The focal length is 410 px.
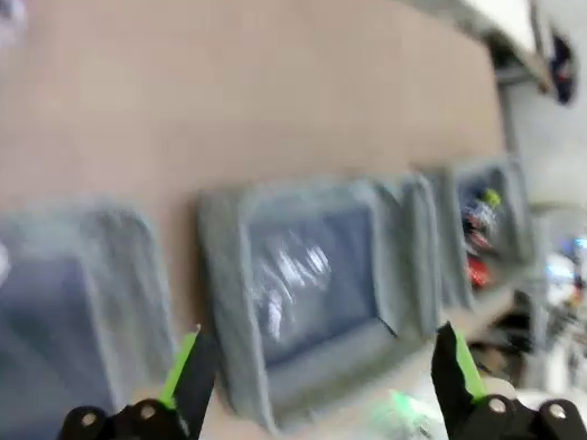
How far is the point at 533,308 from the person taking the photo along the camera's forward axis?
1.59 metres

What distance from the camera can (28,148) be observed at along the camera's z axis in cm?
27.3

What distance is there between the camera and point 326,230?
0.47 metres

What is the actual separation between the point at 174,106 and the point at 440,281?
1.444 feet

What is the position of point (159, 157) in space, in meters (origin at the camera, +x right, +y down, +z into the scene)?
(-0.119, -0.057, 0.348)

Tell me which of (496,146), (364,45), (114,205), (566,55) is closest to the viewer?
(114,205)

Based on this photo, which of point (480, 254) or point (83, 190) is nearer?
point (83, 190)

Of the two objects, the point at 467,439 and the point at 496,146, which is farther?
the point at 496,146

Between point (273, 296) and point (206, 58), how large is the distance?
250mm

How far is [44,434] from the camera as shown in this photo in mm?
261

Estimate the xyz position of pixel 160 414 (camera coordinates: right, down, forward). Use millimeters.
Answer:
(-35, 51, 95)

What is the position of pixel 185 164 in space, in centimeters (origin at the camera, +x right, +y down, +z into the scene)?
(-10.0, -5.2, 36.4)

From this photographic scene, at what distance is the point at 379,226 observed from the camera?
0.52 metres

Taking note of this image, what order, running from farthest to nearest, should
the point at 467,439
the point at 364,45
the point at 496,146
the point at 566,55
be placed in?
the point at 566,55 > the point at 496,146 > the point at 364,45 > the point at 467,439

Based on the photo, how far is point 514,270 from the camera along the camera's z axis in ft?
2.32

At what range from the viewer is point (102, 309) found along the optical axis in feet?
0.99

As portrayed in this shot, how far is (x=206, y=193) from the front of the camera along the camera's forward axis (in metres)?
0.38

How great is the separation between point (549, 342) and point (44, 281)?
197.5 cm

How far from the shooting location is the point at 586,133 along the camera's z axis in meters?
2.67

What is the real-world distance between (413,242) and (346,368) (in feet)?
0.59

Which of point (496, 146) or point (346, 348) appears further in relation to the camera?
point (496, 146)

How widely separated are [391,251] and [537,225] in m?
1.38

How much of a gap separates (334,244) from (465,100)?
46.9 centimetres
